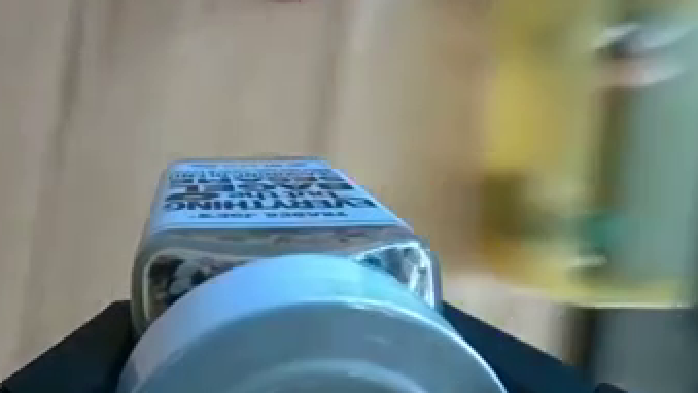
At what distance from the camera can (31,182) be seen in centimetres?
23.4

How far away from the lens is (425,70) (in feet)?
1.24

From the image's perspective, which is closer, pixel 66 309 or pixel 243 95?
pixel 66 309

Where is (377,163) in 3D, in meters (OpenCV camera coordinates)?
(0.013, -0.017, 0.356)

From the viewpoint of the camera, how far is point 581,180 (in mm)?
369

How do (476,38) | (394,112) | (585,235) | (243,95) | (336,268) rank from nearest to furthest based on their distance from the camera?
(336,268) → (243,95) → (394,112) → (476,38) → (585,235)

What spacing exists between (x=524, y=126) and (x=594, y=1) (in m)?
0.08

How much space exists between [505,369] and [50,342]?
209 millimetres

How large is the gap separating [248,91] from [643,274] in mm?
280

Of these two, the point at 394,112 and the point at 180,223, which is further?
the point at 394,112

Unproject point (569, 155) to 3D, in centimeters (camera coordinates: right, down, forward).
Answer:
(10.6, -2.0, 35.5)

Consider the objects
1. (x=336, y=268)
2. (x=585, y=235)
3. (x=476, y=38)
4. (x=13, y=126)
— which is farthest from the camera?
(x=585, y=235)

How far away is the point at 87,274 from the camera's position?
25.1 cm

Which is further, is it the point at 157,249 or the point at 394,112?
the point at 394,112

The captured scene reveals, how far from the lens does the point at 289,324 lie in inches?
2.55

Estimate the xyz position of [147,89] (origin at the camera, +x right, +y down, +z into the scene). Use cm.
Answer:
(-8.2, -4.4, 26.5)

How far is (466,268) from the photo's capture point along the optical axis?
1.342ft

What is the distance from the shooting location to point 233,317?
2.54 inches

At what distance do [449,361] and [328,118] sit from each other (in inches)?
10.59

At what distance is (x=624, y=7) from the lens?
0.45 m

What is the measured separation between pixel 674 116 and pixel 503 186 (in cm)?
13.7

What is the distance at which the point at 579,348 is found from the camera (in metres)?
0.47

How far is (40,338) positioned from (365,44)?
0.21 meters
